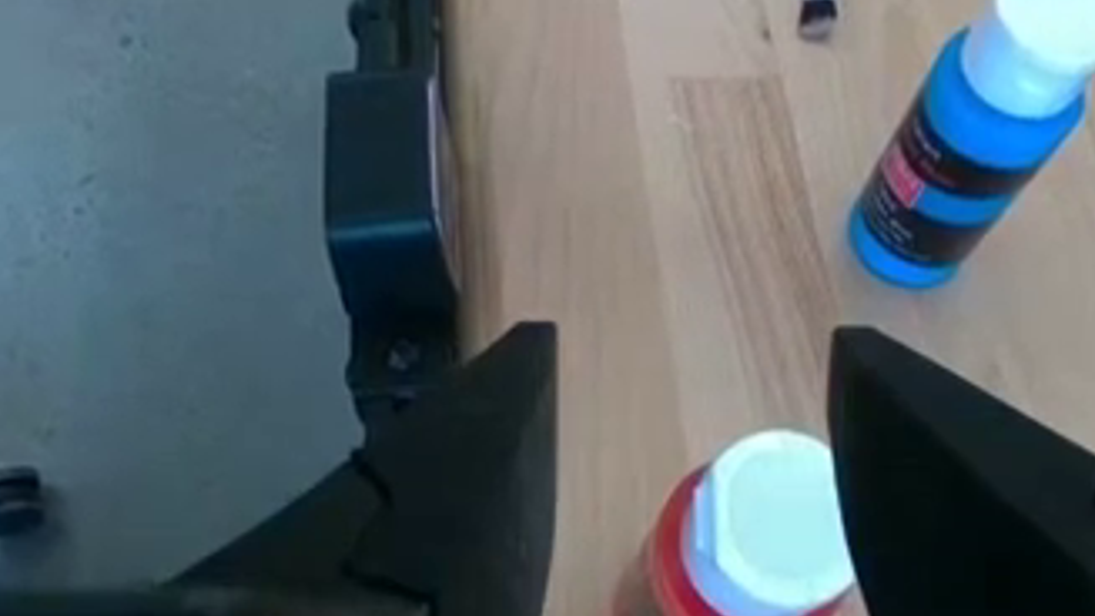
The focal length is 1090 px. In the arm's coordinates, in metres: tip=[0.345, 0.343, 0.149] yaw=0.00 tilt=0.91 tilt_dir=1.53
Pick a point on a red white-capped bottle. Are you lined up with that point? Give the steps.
Red white-capped bottle: at (735, 567)
Spot straight below the gripper: (638, 585)
Error right in the picture ≈ 0.011 m
Error up in the picture ≈ -0.005 m
Picture right, in the arm's axes = (cos(yaw), sin(yaw)) = (cos(0.00), sin(0.00)) = (1.000, 0.000)
Picture up, in the arm's axes = (-sin(yaw), cos(yaw)) = (0.000, 1.000)
Move = error right · picture right + error up · picture up = 0.011 · (1.000, 0.000) + (-0.005) · (0.000, 1.000) = (0.011, -0.005) m
Goal = tip + move = (0.345, 0.343) + (0.011, -0.005) = (0.356, 0.338) m
Distance to move = √(0.011² + (-0.005)²) = 0.012 m
Lined up (within 0.02 m)? 0.012 < 0.02, so yes
